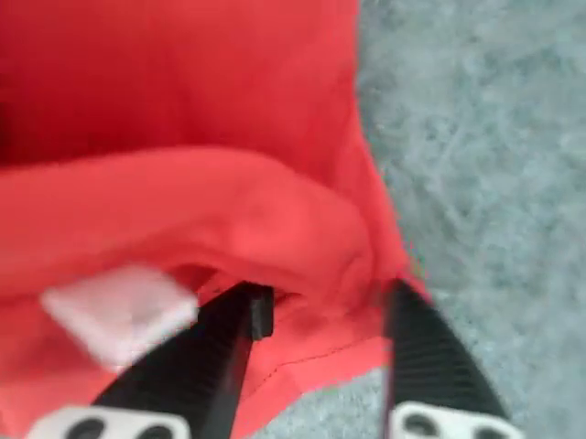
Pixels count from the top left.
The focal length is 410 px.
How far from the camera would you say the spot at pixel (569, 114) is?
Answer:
It's 11.9 cm away.
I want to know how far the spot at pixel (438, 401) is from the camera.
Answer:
Its depth is about 8.1 cm.
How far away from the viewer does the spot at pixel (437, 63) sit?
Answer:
Roughly 11.3 cm.
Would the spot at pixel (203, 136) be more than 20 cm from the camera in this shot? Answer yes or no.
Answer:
No
